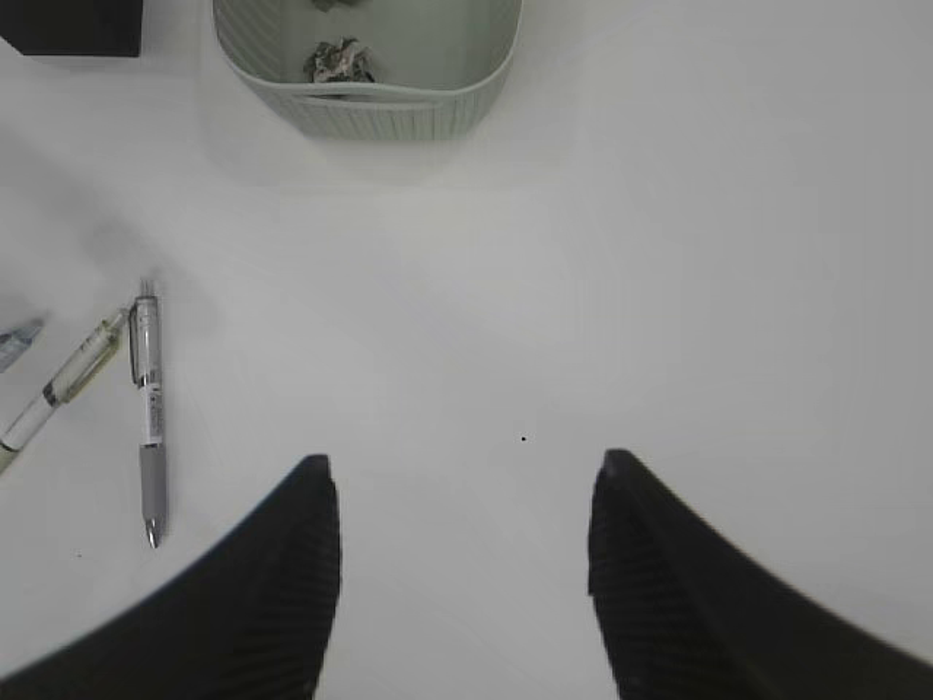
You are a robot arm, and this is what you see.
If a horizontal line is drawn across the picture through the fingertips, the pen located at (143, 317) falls above it.
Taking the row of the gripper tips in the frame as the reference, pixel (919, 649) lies below it.
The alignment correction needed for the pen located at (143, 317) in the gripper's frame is 0.18 m left and 0.09 m down.
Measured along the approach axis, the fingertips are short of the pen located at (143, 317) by 0.28 m.
